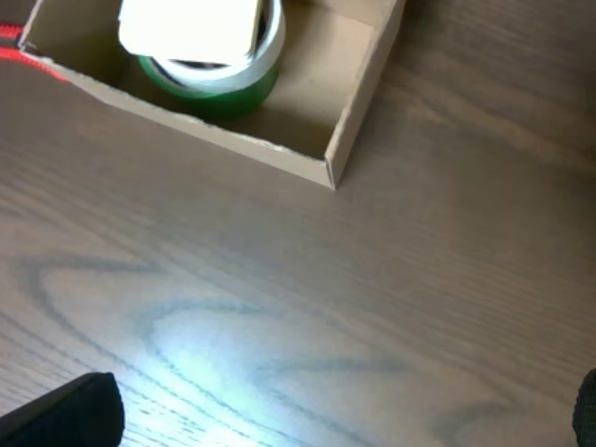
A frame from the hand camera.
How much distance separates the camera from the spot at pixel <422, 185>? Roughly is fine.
The spot at pixel <422, 185> lies at roughly 35 cm from the camera.
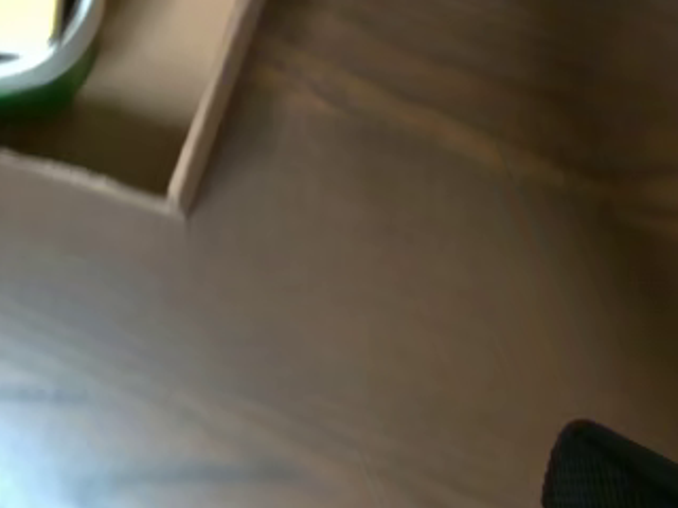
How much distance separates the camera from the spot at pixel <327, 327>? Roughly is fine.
The spot at pixel <327, 327> lies at roughly 36 cm from the camera.
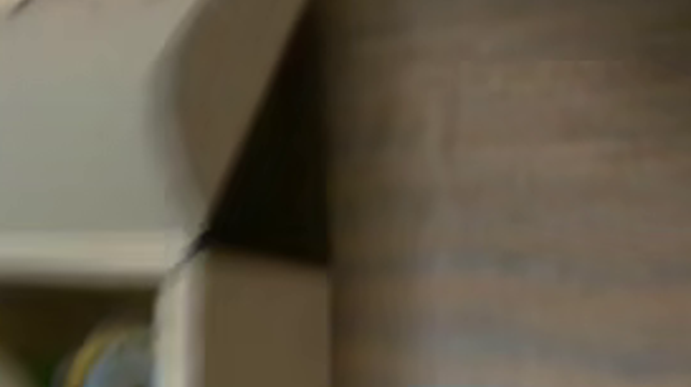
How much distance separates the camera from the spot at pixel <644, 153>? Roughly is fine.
The spot at pixel <644, 153> lies at roughly 23 cm from the camera.
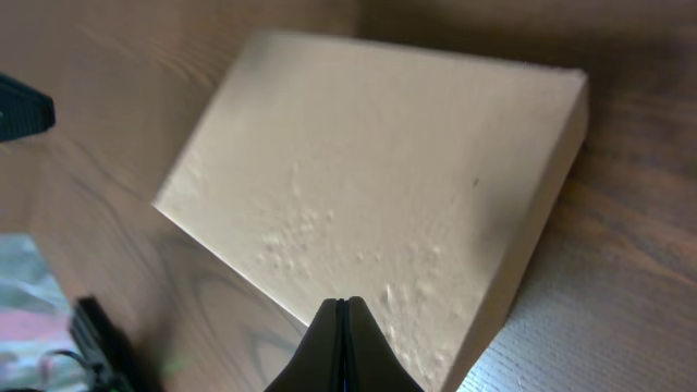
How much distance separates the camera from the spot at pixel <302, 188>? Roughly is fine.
The spot at pixel <302, 188> lies at roughly 19 cm from the camera.
